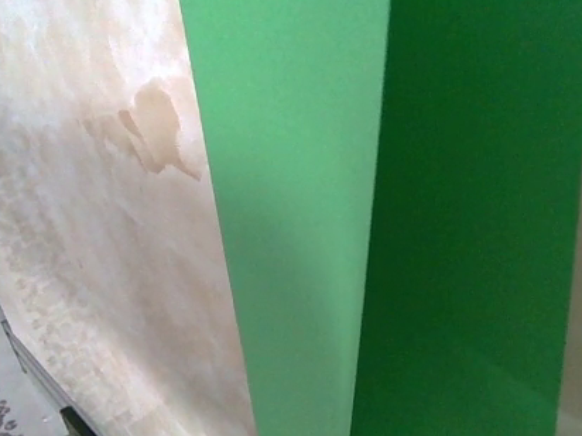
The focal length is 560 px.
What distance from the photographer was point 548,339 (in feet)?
0.281

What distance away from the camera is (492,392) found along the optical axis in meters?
0.092

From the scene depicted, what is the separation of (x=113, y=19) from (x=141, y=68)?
0.055ft

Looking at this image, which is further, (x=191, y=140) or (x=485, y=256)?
(x=191, y=140)

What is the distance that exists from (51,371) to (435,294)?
21.51 inches

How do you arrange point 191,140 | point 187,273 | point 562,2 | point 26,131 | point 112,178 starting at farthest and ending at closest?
point 26,131, point 112,178, point 187,273, point 191,140, point 562,2

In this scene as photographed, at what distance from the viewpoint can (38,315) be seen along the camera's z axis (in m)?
0.474

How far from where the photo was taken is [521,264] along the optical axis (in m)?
0.082

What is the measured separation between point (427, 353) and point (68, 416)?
1.753 ft

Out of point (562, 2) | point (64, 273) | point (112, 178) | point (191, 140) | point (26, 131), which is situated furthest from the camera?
point (64, 273)

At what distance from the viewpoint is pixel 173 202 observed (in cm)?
18.3

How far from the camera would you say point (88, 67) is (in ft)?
0.641

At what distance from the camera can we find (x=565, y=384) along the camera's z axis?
0.088 metres

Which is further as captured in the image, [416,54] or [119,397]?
[119,397]

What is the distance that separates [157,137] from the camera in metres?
0.174

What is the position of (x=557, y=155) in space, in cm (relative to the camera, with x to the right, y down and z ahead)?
(3.7, -0.9, 7.4)

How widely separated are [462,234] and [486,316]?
0.015 metres

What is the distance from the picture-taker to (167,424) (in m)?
0.295

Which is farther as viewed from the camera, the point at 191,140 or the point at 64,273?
the point at 64,273

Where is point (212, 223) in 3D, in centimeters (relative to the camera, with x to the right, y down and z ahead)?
(-2.3, 0.2, 16.6)

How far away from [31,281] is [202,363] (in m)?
0.272

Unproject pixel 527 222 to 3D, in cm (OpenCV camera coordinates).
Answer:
(3.5, 0.1, 7.9)

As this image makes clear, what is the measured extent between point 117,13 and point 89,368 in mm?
300
